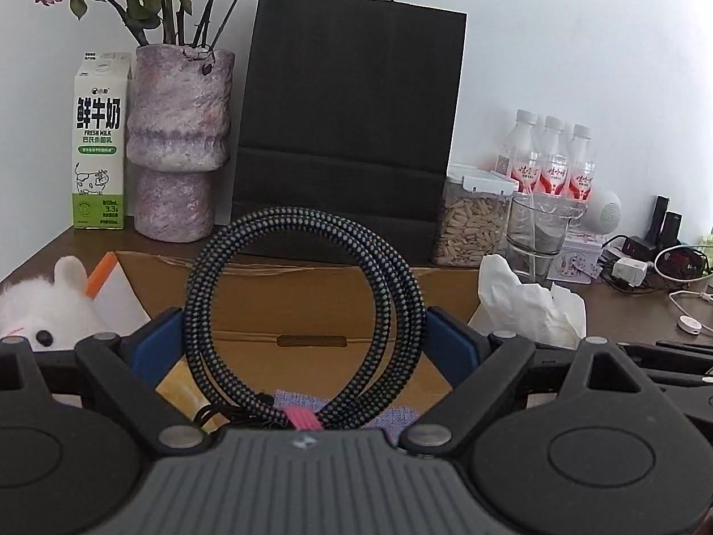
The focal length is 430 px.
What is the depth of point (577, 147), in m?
0.582
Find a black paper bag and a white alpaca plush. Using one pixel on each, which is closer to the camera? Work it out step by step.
Black paper bag: at (352, 83), depth ~ 48.0 cm
White alpaca plush: at (55, 314), depth ~ 13.9 cm
Comparison: 13.9 < 48.0
Closer to the camera: white alpaca plush
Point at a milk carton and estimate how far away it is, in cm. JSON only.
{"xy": [100, 85], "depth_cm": 47.4}
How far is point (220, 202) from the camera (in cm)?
56.4
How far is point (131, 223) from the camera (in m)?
0.556
